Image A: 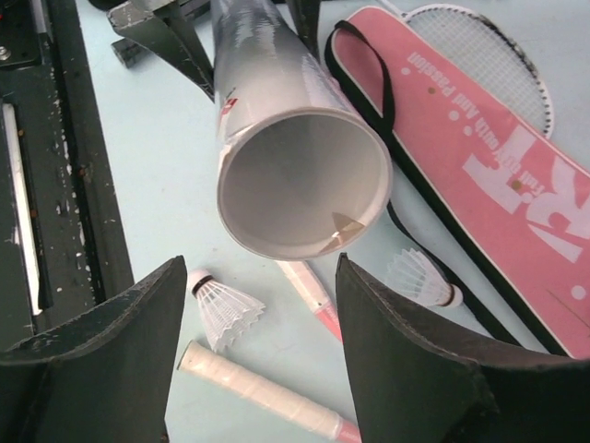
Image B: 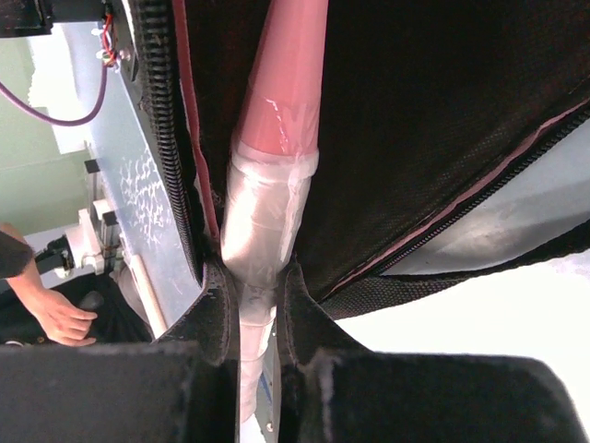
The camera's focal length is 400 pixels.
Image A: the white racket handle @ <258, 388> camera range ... 37 cm
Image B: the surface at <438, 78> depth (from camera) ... 13 cm
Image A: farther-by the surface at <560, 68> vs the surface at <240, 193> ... 41 cm
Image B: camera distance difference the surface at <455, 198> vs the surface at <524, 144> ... 2 cm
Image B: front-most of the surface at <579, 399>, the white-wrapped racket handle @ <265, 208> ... the white-wrapped racket handle @ <265, 208>
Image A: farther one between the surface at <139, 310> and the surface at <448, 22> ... the surface at <448, 22>
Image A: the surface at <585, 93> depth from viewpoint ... 56 cm
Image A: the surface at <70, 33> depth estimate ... 45 cm
